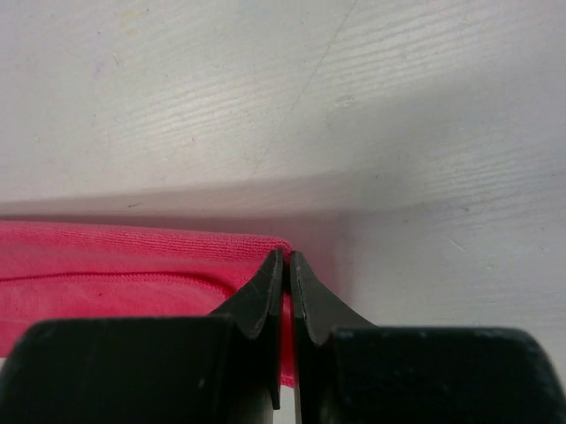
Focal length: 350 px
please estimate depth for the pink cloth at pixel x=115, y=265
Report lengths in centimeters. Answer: 22.9
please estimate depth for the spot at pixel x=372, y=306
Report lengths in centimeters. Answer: 19.7
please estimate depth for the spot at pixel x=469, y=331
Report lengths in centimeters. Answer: 3.3
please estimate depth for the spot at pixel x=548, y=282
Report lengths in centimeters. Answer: 16.5
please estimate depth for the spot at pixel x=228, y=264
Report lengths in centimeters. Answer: 19.5
